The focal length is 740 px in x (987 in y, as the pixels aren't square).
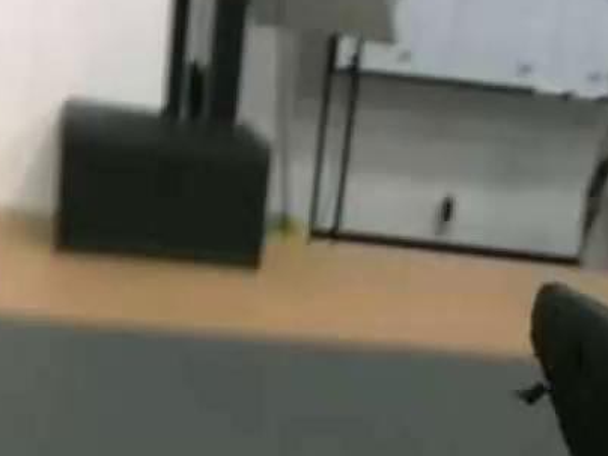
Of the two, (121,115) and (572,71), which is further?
(572,71)

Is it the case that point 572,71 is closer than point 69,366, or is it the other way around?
point 69,366

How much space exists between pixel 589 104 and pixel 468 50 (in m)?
0.629

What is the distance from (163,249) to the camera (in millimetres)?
698

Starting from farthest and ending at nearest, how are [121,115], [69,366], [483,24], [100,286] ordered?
[483,24] → [121,115] → [100,286] → [69,366]

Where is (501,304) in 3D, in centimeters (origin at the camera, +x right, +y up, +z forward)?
(19.6, -5.9, 76.6)

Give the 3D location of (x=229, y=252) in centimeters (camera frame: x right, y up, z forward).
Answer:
(-7.5, -1.8, 71.8)

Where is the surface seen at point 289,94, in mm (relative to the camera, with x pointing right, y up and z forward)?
(-71, 419, 3121)

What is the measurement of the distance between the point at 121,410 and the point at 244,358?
0.120m

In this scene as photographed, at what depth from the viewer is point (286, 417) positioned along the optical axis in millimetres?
463

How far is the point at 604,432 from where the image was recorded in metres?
0.115

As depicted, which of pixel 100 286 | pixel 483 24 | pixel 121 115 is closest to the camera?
pixel 100 286

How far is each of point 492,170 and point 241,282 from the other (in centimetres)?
296.2

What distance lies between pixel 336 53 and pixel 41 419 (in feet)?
8.335

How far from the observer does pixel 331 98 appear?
9.705 ft

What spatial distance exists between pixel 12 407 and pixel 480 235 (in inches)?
129.56

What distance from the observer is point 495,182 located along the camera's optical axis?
138.33 inches

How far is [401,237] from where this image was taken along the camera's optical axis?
3.413 meters

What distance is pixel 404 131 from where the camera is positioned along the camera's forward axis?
3.352 m

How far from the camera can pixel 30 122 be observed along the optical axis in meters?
0.769

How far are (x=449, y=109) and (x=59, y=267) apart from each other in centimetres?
291.0

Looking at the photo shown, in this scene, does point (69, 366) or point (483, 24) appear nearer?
point (69, 366)

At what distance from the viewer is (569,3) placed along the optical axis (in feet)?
10.497
